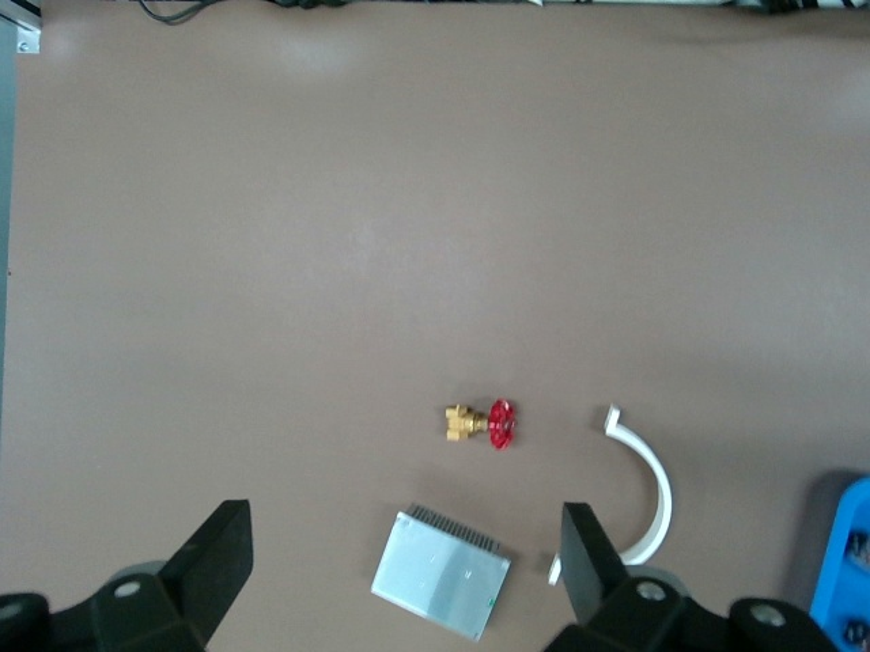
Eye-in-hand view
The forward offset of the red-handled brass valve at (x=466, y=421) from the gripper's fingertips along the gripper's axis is 40cm.
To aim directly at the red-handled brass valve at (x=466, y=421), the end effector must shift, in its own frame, down.
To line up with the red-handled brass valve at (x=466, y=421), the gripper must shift right.
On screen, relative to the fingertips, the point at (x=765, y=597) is lower.
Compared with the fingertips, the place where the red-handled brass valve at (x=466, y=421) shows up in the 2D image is higher.
